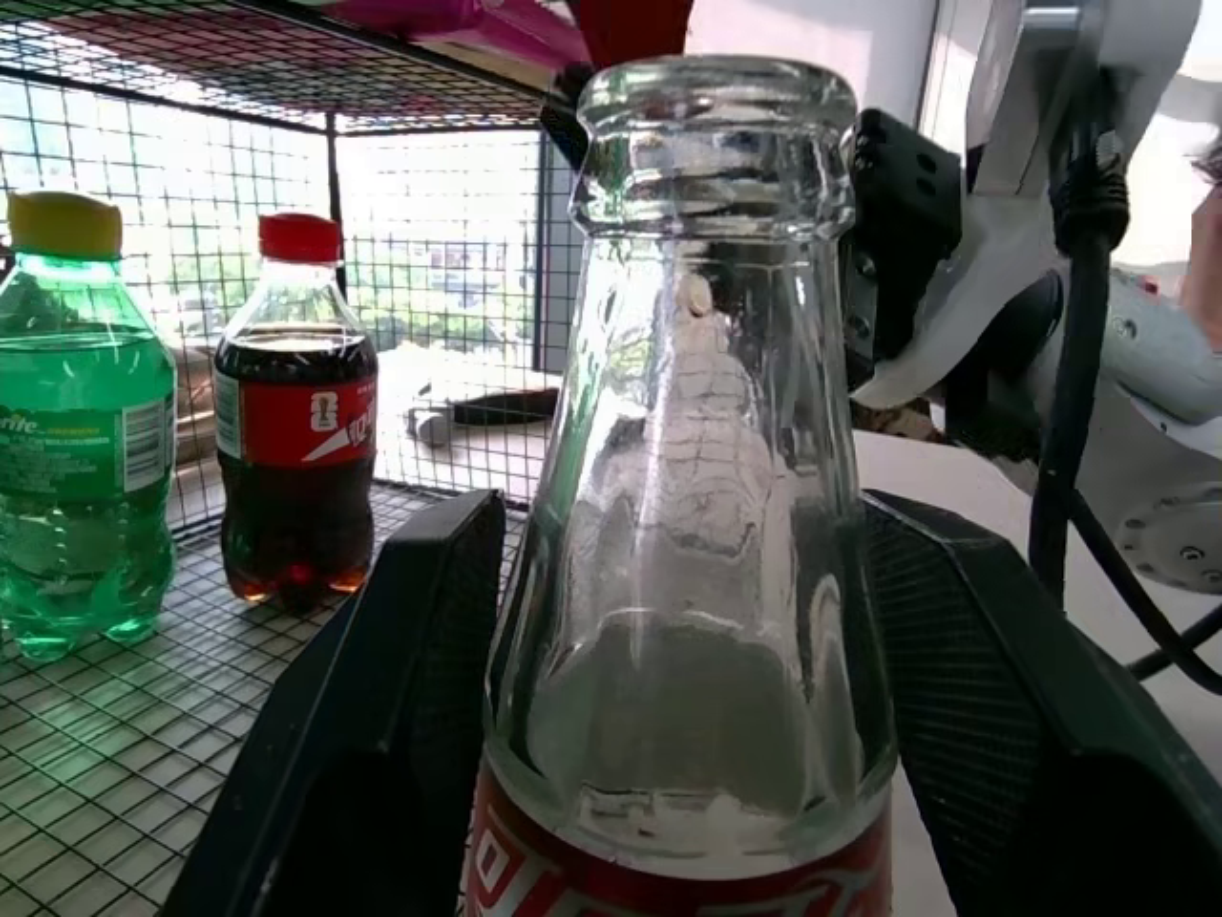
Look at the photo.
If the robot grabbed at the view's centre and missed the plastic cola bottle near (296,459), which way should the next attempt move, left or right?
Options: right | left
left
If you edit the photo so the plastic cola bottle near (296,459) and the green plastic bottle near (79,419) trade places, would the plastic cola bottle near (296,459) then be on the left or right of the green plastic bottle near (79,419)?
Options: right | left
left
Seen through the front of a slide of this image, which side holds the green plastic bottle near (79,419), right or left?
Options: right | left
left
